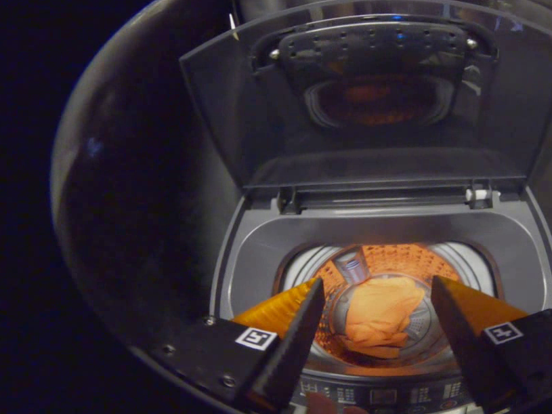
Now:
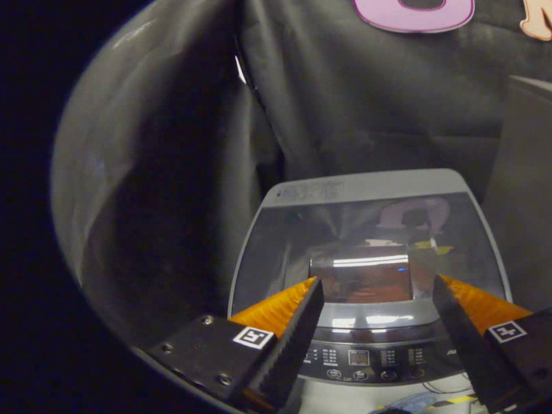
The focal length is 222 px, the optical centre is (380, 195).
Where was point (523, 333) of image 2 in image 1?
on the gripper
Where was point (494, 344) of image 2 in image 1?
on the gripper
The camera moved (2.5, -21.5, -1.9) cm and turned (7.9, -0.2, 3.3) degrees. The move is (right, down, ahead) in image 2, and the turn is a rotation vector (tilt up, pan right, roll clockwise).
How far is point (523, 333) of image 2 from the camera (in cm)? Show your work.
Match in image 1: it moves with the camera, so can't triangulate
Depth by eye ≈ 5.8 cm
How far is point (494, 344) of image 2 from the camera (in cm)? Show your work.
Match in image 1: it moves with the camera, so can't triangulate
Depth by eye ≈ 5.9 cm
